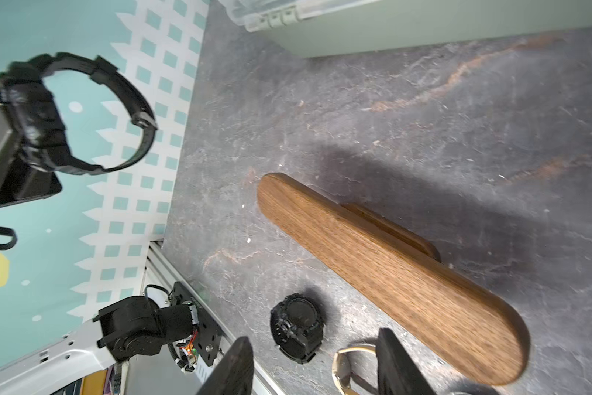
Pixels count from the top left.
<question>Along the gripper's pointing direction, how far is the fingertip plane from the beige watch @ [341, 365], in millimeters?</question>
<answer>To be level with the beige watch @ [341, 365], the gripper must still advance 115 mm.</answer>
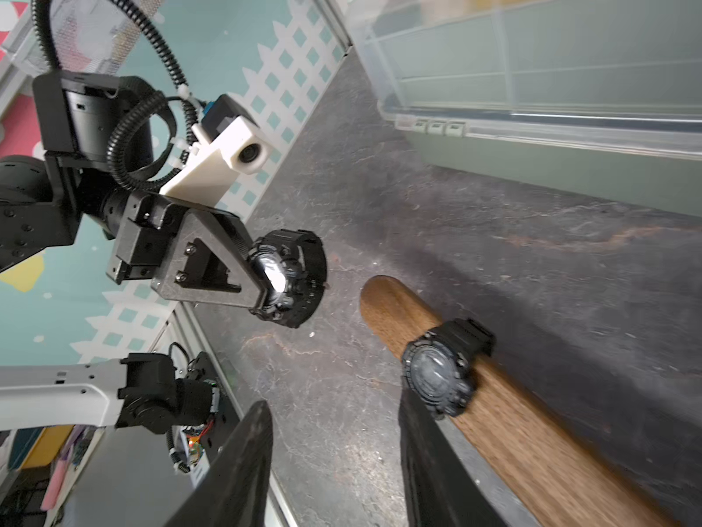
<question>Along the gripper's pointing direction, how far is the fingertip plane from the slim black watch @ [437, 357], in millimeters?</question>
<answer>To be level with the slim black watch @ [437, 357], the gripper must still advance 101 mm.</answer>
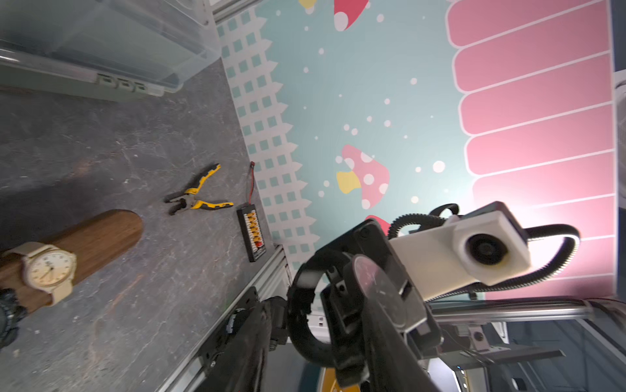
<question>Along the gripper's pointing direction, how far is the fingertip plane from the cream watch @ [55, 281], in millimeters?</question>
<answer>To be level with the cream watch @ [55, 281], the gripper must still advance 83 mm.</answer>
